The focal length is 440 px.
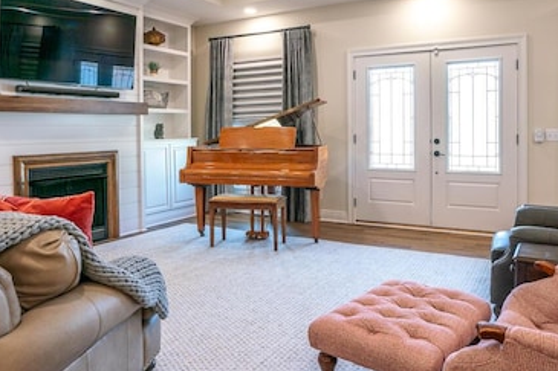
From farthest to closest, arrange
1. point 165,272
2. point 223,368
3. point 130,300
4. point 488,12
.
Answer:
point 488,12 → point 165,272 → point 223,368 → point 130,300

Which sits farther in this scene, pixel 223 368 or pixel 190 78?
pixel 190 78

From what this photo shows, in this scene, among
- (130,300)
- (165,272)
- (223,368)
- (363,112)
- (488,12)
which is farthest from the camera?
(363,112)

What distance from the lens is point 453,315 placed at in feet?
6.19

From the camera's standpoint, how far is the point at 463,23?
14.9ft

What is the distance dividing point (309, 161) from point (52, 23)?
2.77m

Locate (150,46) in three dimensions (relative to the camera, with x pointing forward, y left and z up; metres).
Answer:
(5.38, 1.58, 1.74)

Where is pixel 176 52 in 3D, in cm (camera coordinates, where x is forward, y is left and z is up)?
(570, 134, 177)

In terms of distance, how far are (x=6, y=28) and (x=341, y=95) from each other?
11.5ft

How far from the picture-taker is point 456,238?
460 centimetres

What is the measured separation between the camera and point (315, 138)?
5.43m

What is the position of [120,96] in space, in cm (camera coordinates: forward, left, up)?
(490, 176, 101)

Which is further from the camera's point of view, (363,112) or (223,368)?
(363,112)

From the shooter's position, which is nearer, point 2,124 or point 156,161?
point 2,124

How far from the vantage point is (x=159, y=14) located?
546 centimetres

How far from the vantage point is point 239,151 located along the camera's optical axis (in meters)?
4.70

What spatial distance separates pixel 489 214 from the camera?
4.67m

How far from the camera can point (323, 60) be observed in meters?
5.40

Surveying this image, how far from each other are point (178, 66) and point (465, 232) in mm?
4278

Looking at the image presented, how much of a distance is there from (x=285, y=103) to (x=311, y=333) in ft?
13.2

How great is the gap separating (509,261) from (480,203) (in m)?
2.40

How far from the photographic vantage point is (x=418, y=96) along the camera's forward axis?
487cm

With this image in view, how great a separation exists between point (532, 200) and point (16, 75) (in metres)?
5.10
